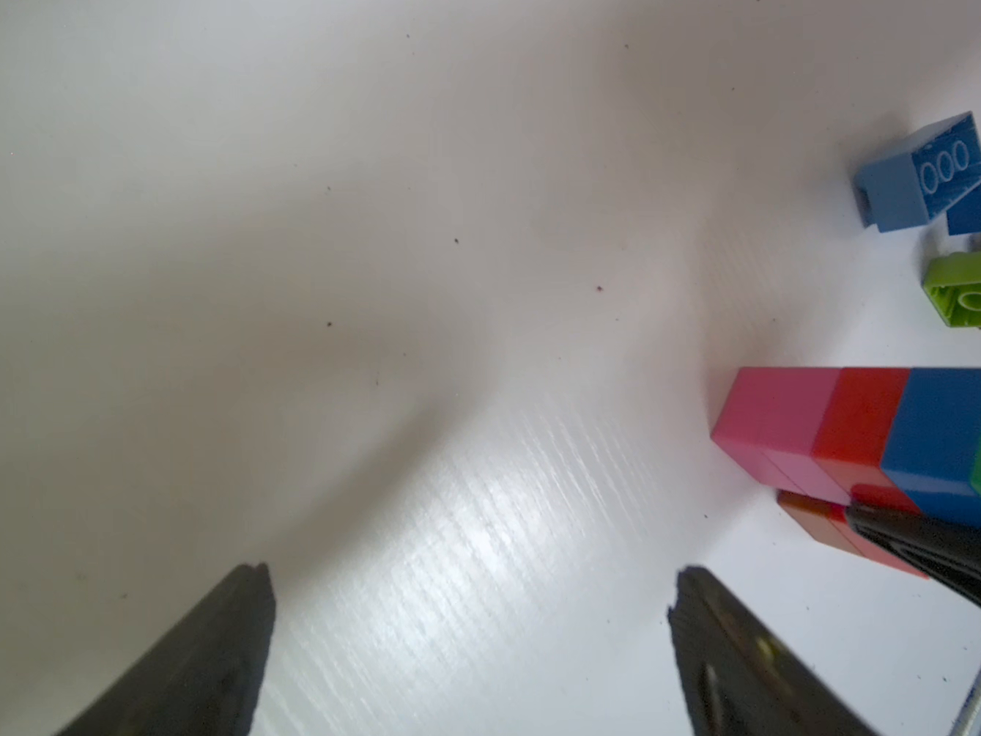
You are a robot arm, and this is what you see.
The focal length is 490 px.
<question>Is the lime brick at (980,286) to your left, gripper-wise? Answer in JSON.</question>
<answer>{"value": false}</answer>
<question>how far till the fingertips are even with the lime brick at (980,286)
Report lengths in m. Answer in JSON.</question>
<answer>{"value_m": 0.152}</answer>
